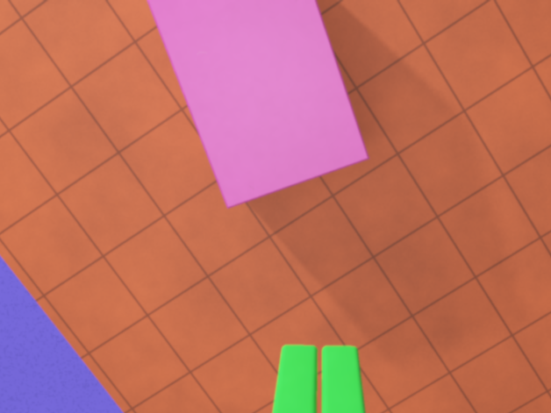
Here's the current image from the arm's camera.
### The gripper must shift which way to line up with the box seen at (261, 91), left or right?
left

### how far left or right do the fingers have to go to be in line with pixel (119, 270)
11.7cm to the left

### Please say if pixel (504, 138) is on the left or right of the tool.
right

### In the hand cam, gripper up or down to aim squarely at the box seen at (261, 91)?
up

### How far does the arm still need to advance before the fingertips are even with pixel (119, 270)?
around 23.5cm

